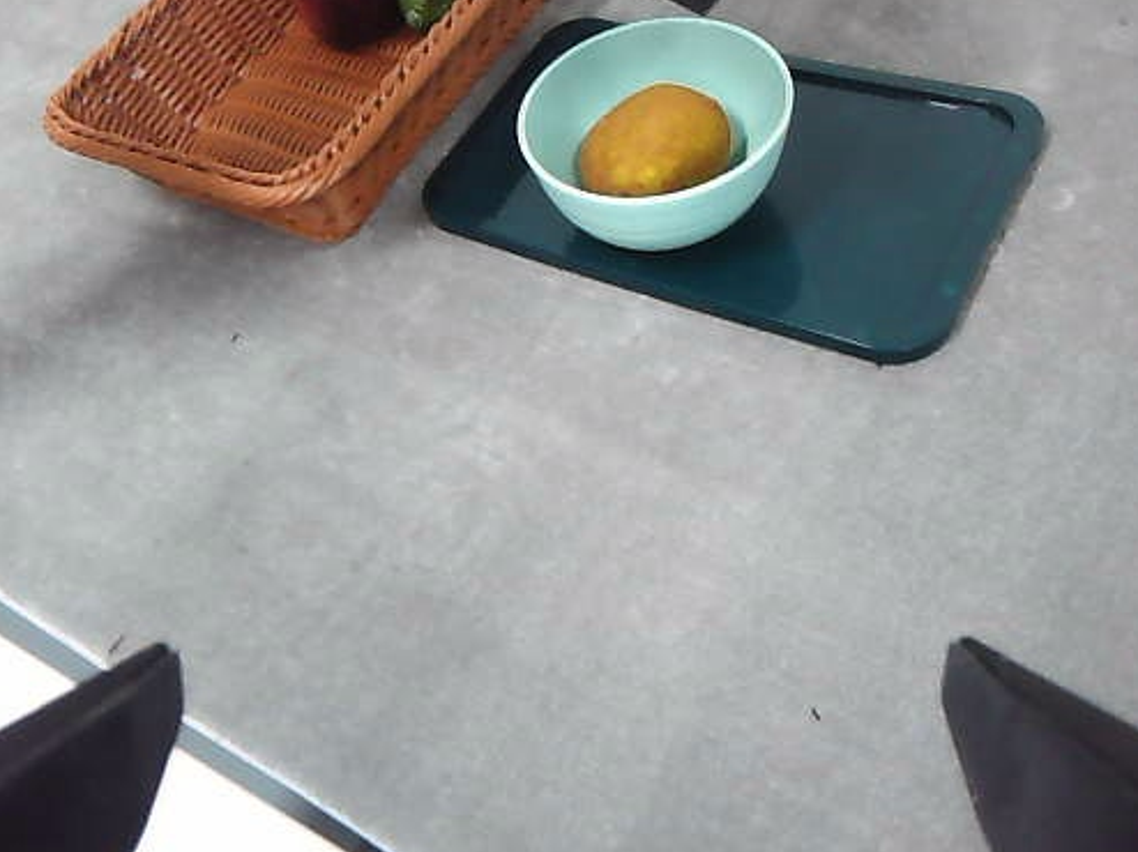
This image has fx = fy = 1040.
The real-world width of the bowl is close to 117 mm.
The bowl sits 479 mm from the camera.
